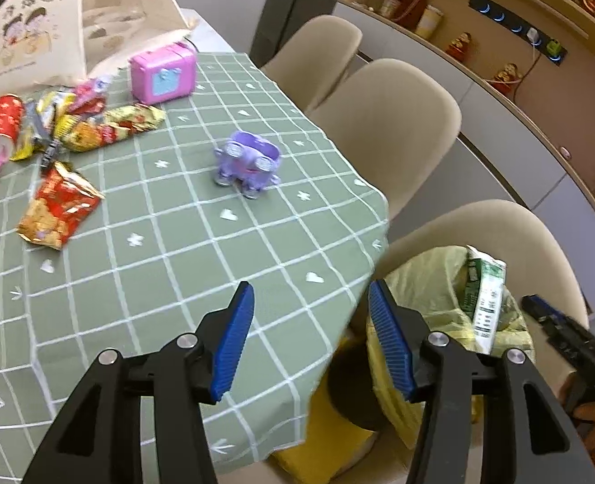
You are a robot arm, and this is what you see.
> Relative to the camera, is pixel 356,23 nearer than pixel 267,321?
nope
> What's the z-distance of pixel 203,173 from the camera in cm? Roughly is fine. Use a full sentence.
The camera is separated from pixel 203,173 by 30 centimetres.
> distance from camera to pixel 158,236 in cm? Roughly is fine. Use a full sentence.
The distance between the camera and pixel 158,236 comes out to 24 centimetres.
> Is it pixel 276,436 or pixel 407,3 that's closer to the camera? Use a full sentence.
In the depth comparison of pixel 276,436 and pixel 407,3, the closer one is pixel 276,436.
> Find out if pixel 544,241 is farther than 10 centimetres from the camera
yep
> Calculate the distance from pixel 276,436 to pixel 203,173. Report lengths in cm. Roughly is fine. Use a full sentence.
The straight-line distance between pixel 276,436 and pixel 203,173 is 28 centimetres.
